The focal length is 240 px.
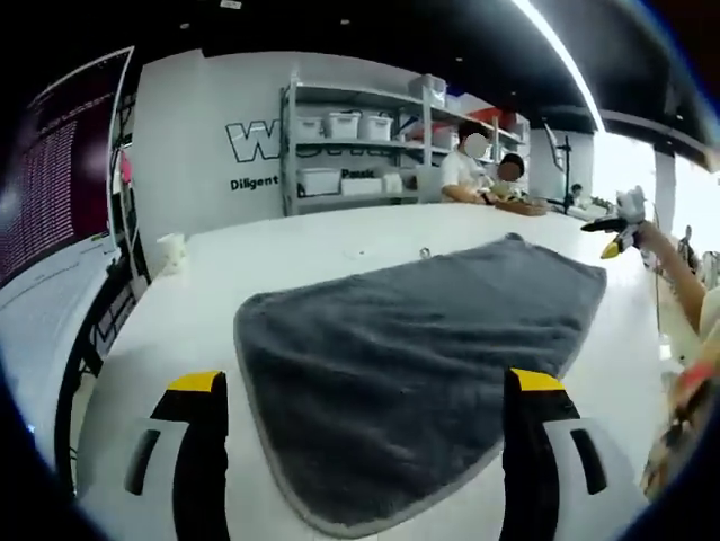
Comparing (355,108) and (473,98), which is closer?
(355,108)

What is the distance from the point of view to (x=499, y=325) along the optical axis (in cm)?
24.8

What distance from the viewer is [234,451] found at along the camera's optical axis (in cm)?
12.0

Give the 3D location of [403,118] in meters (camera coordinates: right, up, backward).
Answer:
(0.596, 2.090, -2.783)

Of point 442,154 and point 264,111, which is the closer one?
point 264,111

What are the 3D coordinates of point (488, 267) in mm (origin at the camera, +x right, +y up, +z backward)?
(246, 5, -412)

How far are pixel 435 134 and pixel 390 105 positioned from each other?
0.755 m

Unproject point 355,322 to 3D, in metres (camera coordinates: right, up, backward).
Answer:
(-0.005, -0.058, -0.262)

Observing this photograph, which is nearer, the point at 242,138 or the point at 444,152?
the point at 242,138

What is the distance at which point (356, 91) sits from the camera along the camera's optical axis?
1913 millimetres

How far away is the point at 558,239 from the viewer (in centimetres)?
64.3

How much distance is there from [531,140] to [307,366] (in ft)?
20.865

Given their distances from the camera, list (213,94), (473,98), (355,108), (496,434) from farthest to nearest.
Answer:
(473,98) > (355,108) > (213,94) > (496,434)

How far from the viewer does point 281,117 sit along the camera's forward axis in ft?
7.041

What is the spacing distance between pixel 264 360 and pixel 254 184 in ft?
8.348

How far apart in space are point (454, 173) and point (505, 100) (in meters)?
3.880

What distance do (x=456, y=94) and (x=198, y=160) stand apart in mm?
4116

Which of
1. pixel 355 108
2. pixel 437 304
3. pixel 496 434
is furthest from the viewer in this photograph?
pixel 355 108

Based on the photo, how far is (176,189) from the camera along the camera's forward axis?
71.29 inches

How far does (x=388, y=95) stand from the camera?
2.014 m

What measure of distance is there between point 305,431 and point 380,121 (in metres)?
2.513

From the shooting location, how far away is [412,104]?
227.4 cm

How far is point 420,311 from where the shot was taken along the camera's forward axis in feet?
0.938
